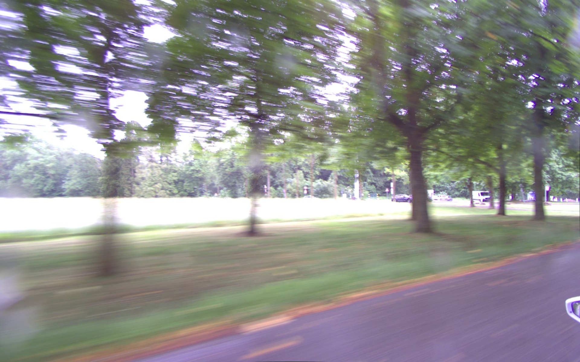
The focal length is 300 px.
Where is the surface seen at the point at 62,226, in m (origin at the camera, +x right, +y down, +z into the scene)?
(-10.27, 1.85, 13.27)

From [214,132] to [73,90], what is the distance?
656 centimetres

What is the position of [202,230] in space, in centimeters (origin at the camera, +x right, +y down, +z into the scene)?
(-362, 185, 1206)

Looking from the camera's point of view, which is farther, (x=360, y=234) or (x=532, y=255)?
(x=360, y=234)

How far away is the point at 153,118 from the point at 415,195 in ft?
30.8

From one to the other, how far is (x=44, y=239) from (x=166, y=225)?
5474 mm

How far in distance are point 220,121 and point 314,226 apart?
6.86 m

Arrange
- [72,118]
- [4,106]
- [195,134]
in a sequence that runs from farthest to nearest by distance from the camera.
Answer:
[195,134], [4,106], [72,118]

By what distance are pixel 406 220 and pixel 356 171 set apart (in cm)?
360

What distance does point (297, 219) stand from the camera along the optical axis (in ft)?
56.9

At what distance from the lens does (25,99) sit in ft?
28.7

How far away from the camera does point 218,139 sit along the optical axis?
15.5 m

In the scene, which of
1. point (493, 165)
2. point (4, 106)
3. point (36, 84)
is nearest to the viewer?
point (36, 84)

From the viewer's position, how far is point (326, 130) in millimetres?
15176

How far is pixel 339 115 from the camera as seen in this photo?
13.2 m

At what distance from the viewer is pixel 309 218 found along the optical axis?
1886cm

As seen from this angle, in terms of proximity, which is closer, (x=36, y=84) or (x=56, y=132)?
(x=36, y=84)

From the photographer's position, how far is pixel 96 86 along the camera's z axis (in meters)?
5.53

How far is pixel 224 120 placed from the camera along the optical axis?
1533 centimetres

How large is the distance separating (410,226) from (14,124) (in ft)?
53.4

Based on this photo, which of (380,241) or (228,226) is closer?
(380,241)

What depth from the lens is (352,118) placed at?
15.4 meters

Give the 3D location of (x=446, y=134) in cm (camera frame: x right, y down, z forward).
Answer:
(1001, -301, 1930)
